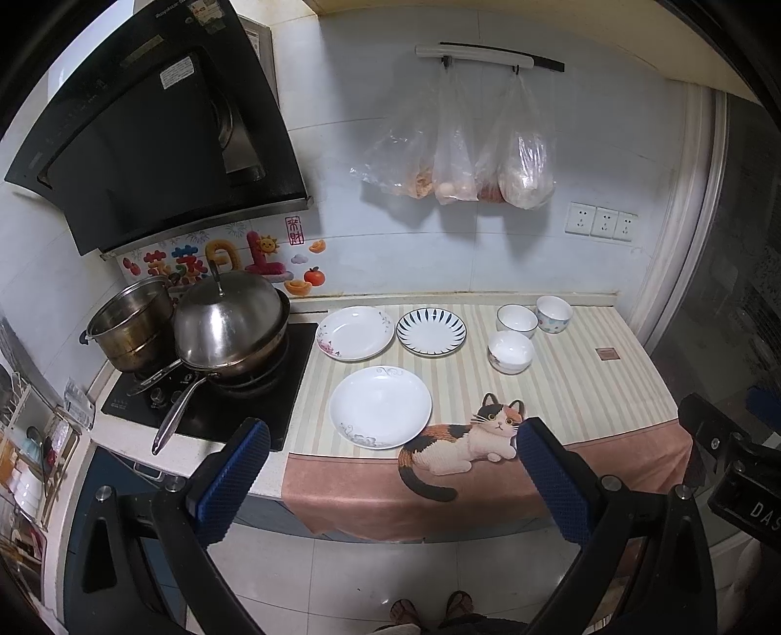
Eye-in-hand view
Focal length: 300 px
**Question:** Would you say the plain plate located at (380,406) is wider than 40 cm? (yes/no)
**Answer:** no

**Question:** Considering the location of the floral plate located at (355,332), what displacement along the camera's left/right, up/down and forward/back would the plain plate located at (380,406) need to reach it? Roughly is fine.
**Answer:** left by 7 cm / up by 15 cm / forward by 19 cm

**Question:** Is the floral plate located at (355,332) narrow enough to grasp if the fingers open to 40 cm? (yes/no)
**Answer:** yes

